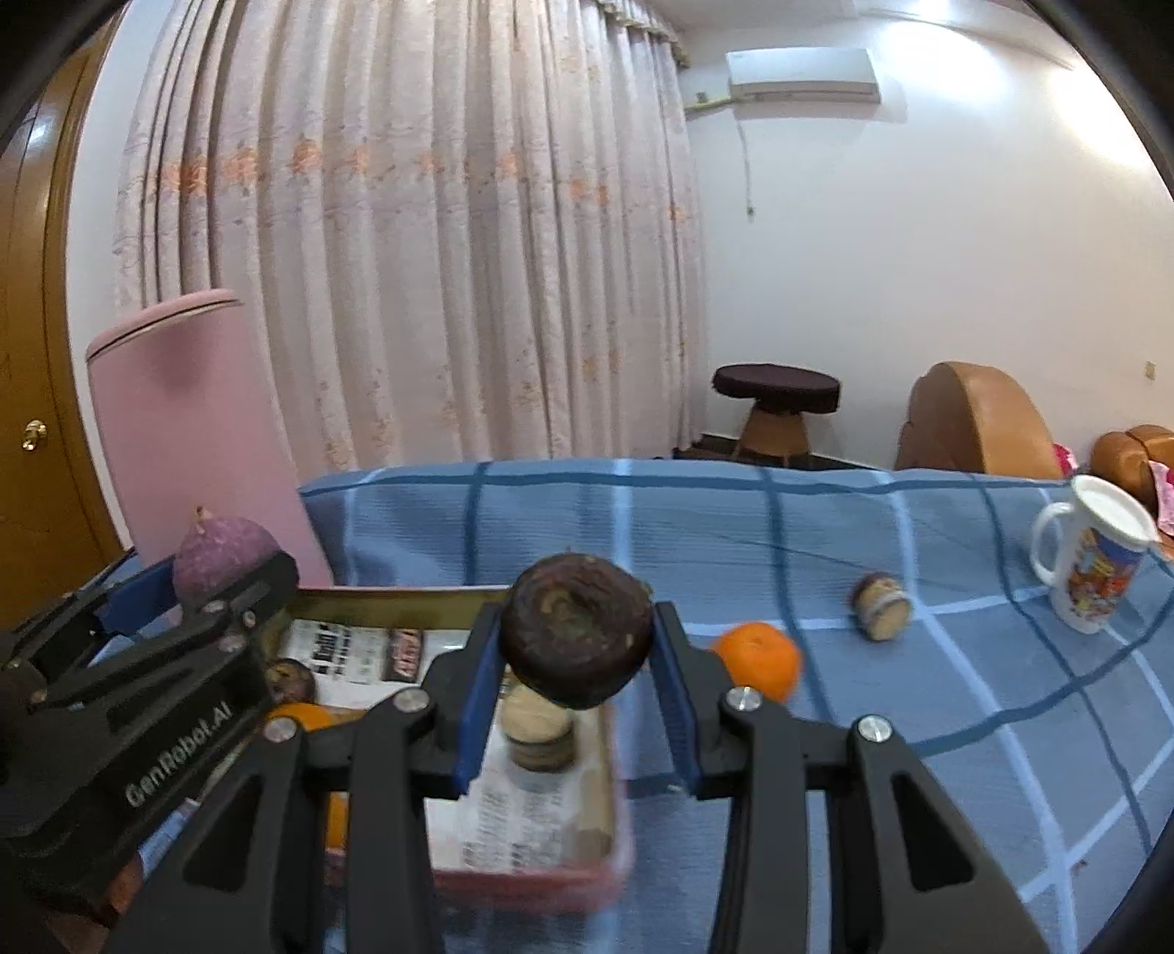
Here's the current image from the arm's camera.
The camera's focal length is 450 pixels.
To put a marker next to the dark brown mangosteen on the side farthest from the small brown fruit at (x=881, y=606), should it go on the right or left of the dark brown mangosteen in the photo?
left
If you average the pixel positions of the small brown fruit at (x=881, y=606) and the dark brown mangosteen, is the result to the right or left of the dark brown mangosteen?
right
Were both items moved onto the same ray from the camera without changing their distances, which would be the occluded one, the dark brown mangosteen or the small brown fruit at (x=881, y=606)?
the small brown fruit
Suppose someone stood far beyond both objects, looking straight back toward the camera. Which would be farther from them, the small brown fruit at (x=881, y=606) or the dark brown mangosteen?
the dark brown mangosteen
